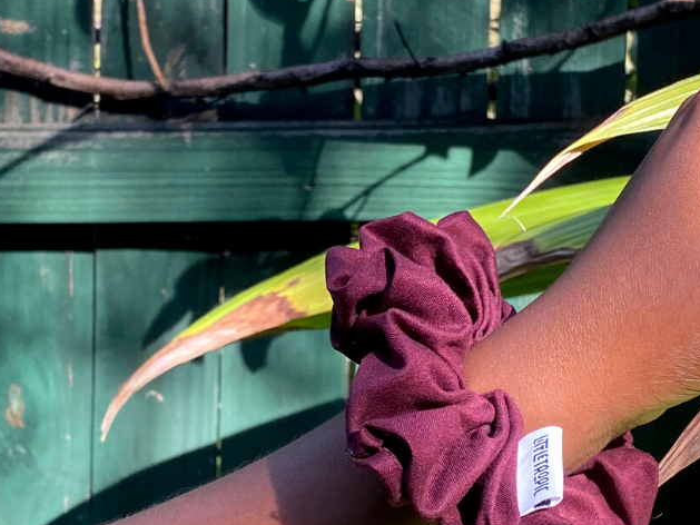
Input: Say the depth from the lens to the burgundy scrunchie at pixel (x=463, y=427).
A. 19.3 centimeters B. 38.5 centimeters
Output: B. 38.5 centimeters
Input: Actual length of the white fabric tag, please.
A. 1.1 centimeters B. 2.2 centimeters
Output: B. 2.2 centimeters
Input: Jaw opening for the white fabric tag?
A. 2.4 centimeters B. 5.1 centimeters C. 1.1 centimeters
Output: C. 1.1 centimeters
